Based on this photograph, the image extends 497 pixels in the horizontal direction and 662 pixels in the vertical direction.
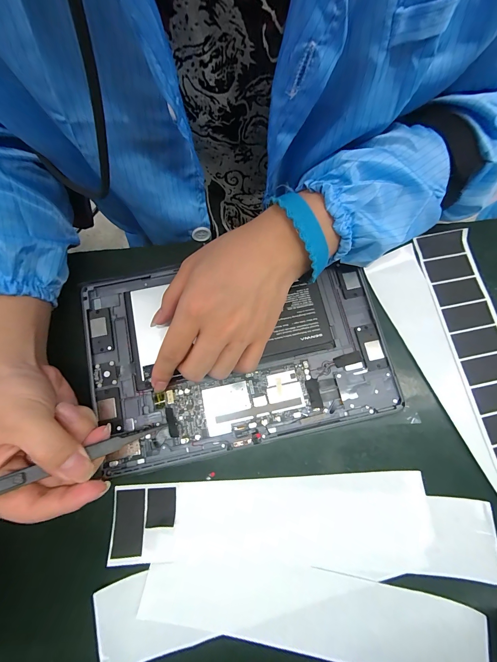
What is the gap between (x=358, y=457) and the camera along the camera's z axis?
9.66 inches

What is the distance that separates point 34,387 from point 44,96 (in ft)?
0.606

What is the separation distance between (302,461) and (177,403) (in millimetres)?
124

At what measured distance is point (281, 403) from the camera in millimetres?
229

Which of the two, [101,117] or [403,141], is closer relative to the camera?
[101,117]

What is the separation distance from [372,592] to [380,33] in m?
0.378

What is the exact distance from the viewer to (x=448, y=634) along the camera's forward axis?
0.207m

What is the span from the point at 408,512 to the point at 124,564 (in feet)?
0.786

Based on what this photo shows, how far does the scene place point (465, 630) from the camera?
206 millimetres

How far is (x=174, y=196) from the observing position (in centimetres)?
24.7

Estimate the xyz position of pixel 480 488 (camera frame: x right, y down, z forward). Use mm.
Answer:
(201, 137, 233)

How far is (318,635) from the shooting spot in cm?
21.0

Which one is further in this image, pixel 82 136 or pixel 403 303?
pixel 403 303

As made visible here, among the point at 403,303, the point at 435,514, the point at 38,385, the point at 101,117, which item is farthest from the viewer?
the point at 403,303

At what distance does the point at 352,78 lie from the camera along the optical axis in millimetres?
160

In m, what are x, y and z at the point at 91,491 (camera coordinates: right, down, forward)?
(-0.101, 0.104, 0.174)

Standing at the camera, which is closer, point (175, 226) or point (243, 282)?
point (243, 282)

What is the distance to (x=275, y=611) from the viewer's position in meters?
0.218

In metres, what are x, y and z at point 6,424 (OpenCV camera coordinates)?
(-0.149, 0.058, 0.165)

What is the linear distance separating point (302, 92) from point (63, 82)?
14.3 cm

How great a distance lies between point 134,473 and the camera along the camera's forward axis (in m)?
0.214

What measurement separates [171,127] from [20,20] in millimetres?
87

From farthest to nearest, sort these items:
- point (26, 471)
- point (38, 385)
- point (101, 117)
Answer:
1. point (38, 385)
2. point (26, 471)
3. point (101, 117)
